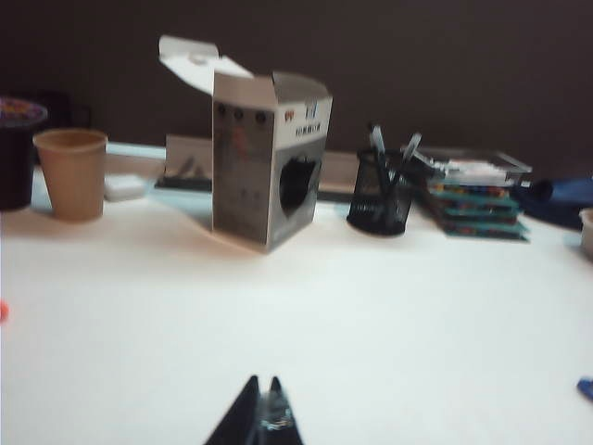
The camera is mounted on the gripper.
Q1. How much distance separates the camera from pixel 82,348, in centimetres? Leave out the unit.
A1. 32.0

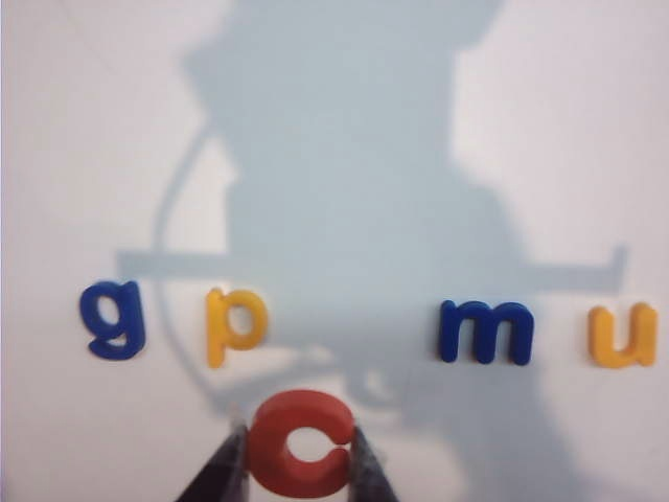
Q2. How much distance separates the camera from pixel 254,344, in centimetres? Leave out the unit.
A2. 18.7

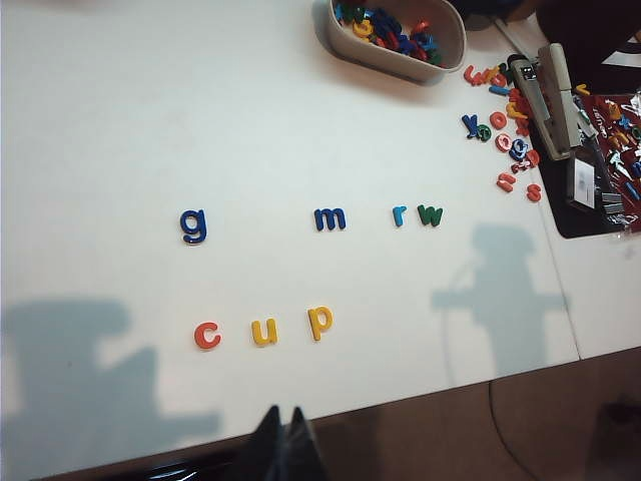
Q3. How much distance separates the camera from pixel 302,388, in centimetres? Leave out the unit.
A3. 44.1

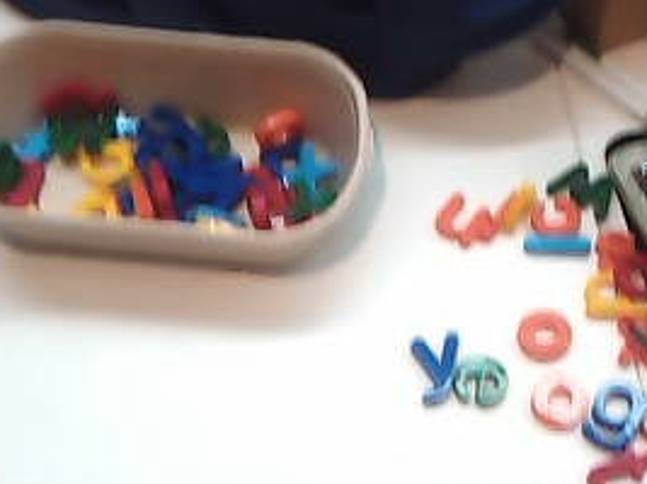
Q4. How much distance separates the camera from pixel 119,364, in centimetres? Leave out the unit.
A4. 49.0

